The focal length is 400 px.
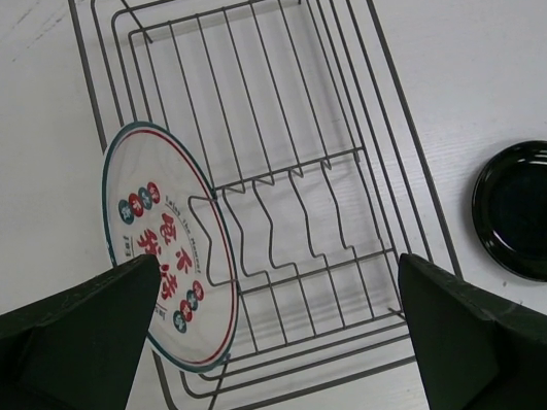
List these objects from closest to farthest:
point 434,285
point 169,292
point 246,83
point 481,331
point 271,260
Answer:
point 481,331, point 434,285, point 169,292, point 271,260, point 246,83

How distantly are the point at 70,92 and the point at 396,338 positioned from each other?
17.37 inches

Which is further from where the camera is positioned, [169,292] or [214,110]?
[214,110]

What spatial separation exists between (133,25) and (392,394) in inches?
19.26

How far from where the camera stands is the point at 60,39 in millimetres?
468

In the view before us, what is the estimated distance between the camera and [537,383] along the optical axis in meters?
0.063

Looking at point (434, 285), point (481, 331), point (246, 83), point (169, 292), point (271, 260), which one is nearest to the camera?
point (481, 331)

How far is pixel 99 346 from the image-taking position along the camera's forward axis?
10.7 centimetres

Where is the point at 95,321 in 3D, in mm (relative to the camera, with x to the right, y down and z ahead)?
(-46, 30, 105)

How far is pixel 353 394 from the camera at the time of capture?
0.403 metres

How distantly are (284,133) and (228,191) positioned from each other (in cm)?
8.8

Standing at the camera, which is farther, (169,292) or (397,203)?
(397,203)

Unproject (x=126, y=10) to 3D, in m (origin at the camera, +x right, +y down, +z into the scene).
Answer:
(-0.161, -0.213, 0.455)

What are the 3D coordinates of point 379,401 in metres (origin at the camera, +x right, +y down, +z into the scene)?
(0.109, 0.202, 0.401)

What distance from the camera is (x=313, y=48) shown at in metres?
0.457

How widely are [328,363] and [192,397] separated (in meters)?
0.143

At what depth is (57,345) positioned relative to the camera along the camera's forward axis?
8.8cm

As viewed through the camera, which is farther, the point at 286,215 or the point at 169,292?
the point at 286,215

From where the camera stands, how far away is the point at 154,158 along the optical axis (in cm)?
31.5

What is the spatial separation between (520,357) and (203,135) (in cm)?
40.7

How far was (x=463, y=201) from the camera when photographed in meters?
0.428

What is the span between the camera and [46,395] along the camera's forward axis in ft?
0.277

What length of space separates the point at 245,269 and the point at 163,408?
16.4 centimetres
